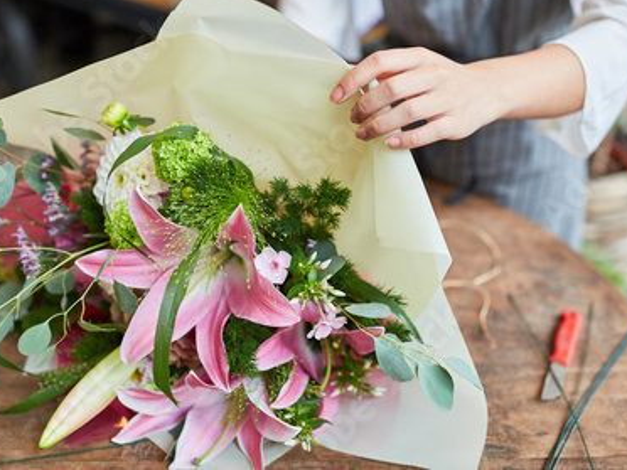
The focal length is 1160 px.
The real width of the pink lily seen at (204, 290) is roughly 188 mm.
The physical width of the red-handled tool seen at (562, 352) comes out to 22 mm.
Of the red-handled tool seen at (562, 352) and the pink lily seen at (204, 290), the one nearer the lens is the pink lily.
